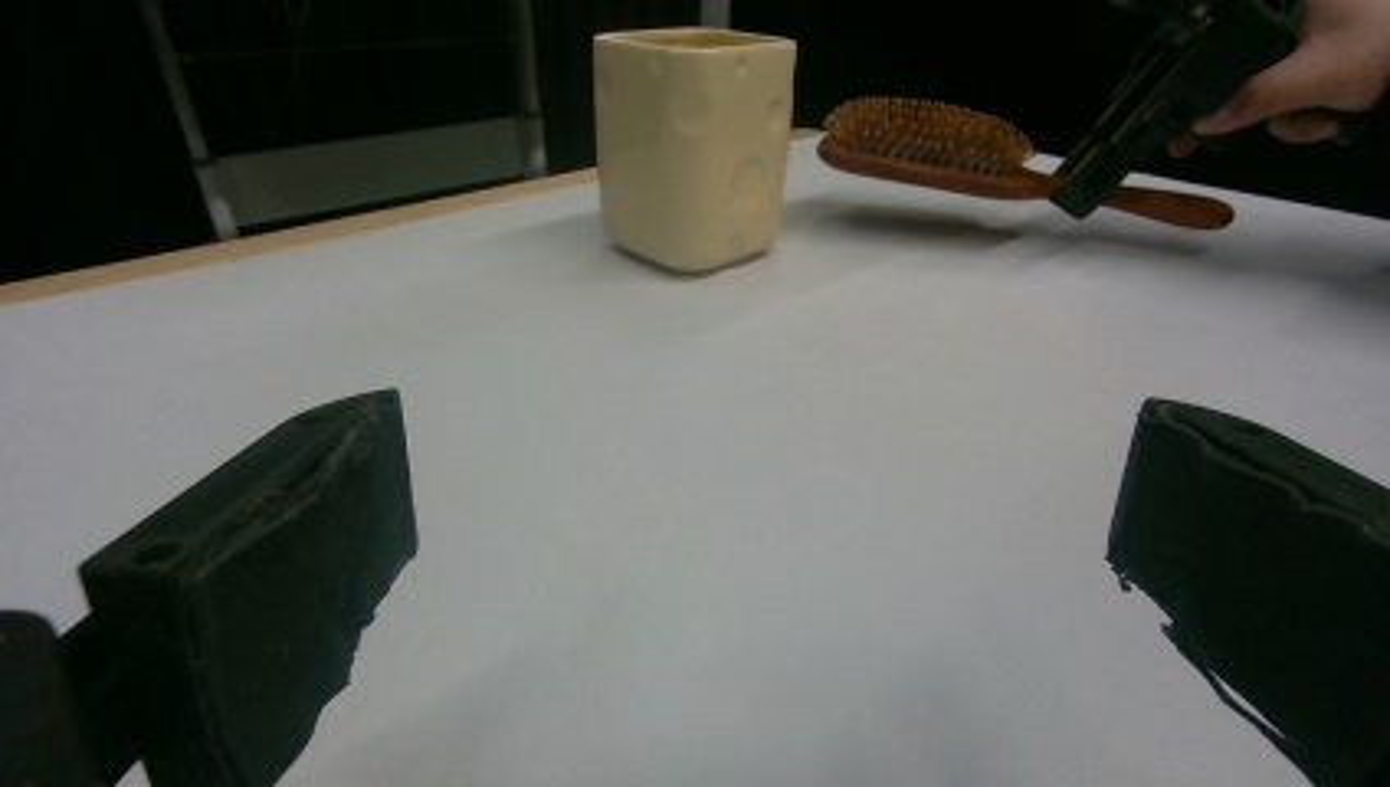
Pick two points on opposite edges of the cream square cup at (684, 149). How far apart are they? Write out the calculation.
True size ≈ 9.9 cm
Edge pixels: (598, 149), (788, 149)
Size in the image = 788 - 598 = 190 px
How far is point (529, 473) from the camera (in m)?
0.237
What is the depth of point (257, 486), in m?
0.066
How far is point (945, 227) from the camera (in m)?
0.454
